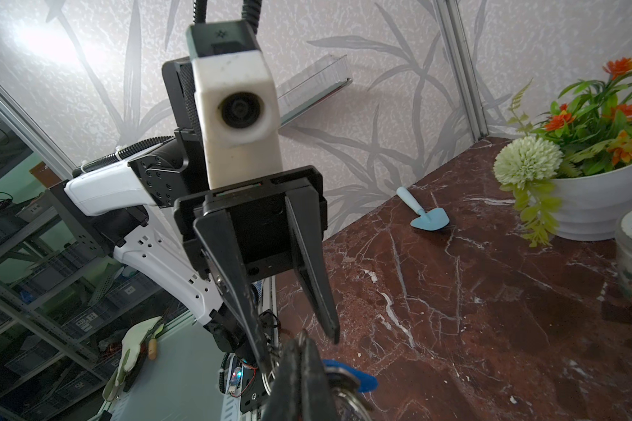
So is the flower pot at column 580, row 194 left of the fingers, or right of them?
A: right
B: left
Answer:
A
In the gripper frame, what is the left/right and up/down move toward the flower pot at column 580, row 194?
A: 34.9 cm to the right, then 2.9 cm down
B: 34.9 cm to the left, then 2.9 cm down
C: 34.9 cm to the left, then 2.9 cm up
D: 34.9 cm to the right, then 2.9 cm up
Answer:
A
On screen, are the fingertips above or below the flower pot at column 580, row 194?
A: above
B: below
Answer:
B
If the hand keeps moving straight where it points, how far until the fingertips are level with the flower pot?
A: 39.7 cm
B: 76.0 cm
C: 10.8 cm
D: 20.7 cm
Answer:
D
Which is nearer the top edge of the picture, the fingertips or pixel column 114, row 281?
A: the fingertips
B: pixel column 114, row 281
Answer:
B
